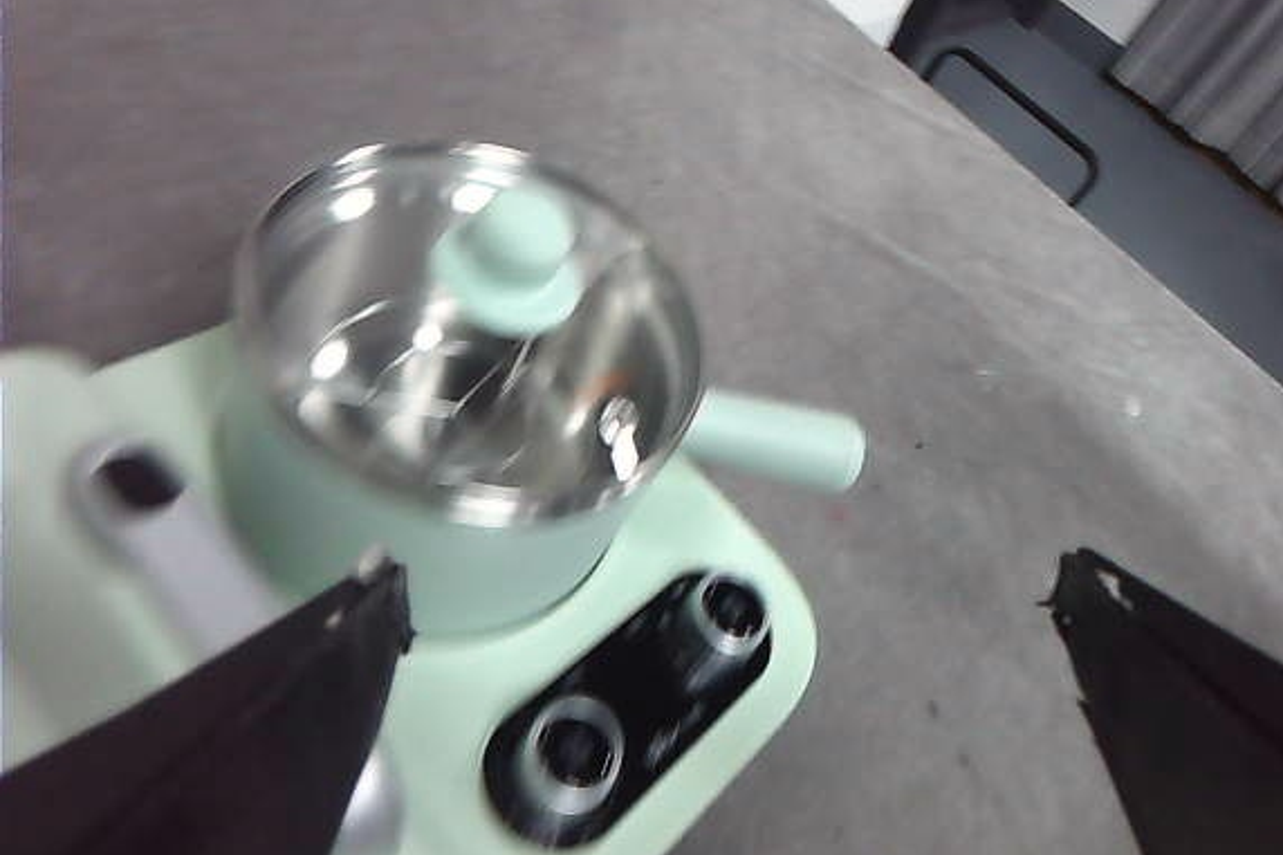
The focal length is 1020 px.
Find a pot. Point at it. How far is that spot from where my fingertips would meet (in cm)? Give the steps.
Where the fingertips would meet: at (742, 586), depth ≈ 12.3 cm
Pot: at (465, 387), depth ≈ 33.3 cm
Forward = object depth - fingertip depth = 33.3 - 12.3 = 21.0 cm
Right of the fingertips ≈ -8.9 cm
Down from the fingertips ≈ -1.5 cm
Distance = √(forward² + right² + down²) = √(21.0² + (-8.9)² + (-1.5)²) = 22.9 cm
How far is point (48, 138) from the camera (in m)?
0.501
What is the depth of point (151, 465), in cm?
28.3
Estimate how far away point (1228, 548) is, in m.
0.673
